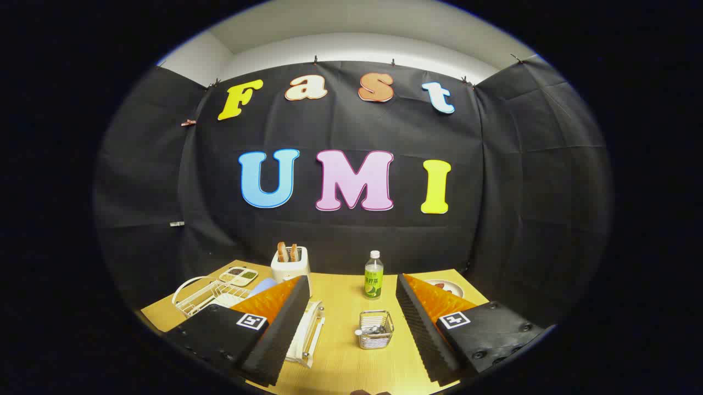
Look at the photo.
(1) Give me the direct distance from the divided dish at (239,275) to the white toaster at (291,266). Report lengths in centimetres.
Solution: 31.1 cm
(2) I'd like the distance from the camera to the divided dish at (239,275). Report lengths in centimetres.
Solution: 56.2 cm
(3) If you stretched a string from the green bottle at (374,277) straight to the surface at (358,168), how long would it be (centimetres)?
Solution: 50.2 cm
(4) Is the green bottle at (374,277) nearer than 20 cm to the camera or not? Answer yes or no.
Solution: no
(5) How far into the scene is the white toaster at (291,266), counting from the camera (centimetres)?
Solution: 49.1 cm
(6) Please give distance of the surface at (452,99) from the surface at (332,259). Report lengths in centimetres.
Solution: 119.0 cm
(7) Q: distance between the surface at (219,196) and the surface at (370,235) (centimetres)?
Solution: 77.2 cm
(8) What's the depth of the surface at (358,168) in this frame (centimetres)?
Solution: 75.5 cm
